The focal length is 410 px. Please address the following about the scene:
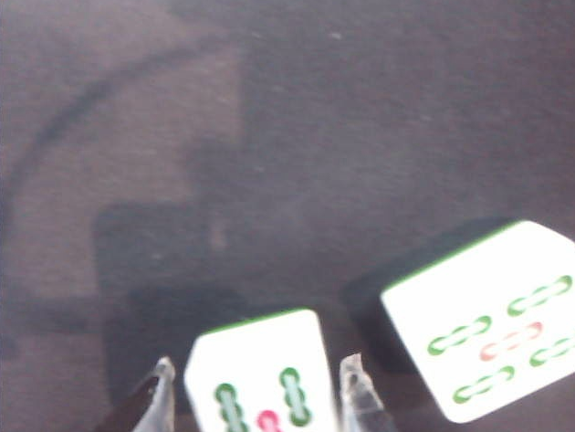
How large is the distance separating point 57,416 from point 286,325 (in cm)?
8.2

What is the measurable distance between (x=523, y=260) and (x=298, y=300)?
2.36 inches

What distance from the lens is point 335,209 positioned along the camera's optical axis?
4.55 inches

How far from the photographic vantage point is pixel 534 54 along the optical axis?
0.11 meters

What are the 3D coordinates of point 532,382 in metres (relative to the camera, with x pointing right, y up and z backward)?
(0.063, -0.043, -0.105)

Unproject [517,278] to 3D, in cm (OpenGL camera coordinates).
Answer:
(5.5, -1.5, -9.9)

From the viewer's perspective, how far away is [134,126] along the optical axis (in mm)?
109

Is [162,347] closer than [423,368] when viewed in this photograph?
No

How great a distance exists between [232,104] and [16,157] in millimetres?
58

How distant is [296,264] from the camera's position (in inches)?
4.70

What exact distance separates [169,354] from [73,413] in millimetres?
37

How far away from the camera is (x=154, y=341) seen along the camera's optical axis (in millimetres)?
125

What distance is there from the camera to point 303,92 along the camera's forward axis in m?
0.11

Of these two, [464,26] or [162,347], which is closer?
[464,26]

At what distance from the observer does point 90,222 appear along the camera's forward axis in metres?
0.12

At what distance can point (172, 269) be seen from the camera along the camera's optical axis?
0.12 metres

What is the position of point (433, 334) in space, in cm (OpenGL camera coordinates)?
(3.6, -2.9, -10.2)

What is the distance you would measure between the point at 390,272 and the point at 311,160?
0.04 m

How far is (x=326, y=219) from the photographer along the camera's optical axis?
0.12 metres

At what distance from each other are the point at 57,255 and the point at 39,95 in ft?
0.14
